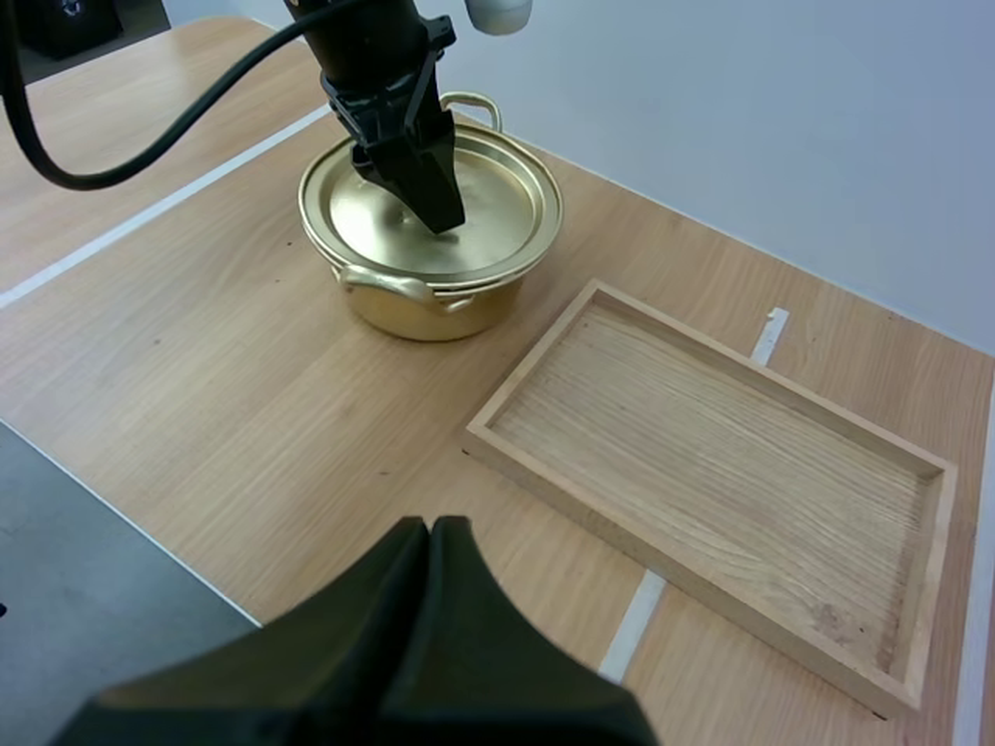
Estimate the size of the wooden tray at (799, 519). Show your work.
Real size ≈ 25.8 cm
Edge pixels: (533, 348), (935, 601)
Apparent size = √((935 − 533)² + (601 − 348)²) = 475 px
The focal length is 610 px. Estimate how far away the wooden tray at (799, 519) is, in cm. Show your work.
Distance = focal length × real size / apparent size = 610 × 25.8 / 475 = 33.1 cm
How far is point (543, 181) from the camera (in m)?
0.41
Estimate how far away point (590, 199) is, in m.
0.53
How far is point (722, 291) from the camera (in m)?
0.47
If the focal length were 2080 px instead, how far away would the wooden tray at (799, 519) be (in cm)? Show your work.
Distance = focal length × real size / apparent size = 2080 × 25.8 / 475 = 113.0 cm
